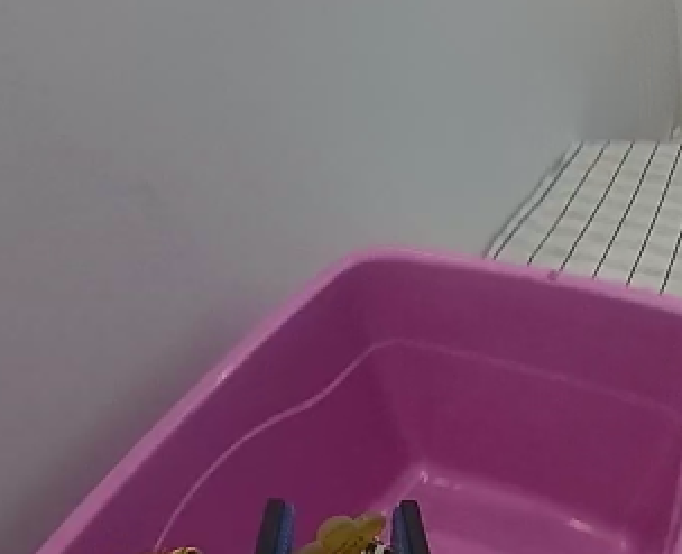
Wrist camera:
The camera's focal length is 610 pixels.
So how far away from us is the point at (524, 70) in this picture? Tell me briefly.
Approximately 70.5 cm.
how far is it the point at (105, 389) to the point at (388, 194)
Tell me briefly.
Roughly 29.3 cm in a straight line.
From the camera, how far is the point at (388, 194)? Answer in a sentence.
The depth is 52.2 cm.
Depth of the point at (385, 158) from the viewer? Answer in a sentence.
It's 51.0 cm away.
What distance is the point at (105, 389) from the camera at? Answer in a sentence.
Its depth is about 32.8 cm.
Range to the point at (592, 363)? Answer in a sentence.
I'd estimate 31.6 cm.
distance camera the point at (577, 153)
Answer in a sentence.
It's about 86.0 cm away.
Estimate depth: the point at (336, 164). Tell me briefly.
Estimated at 46.1 cm.
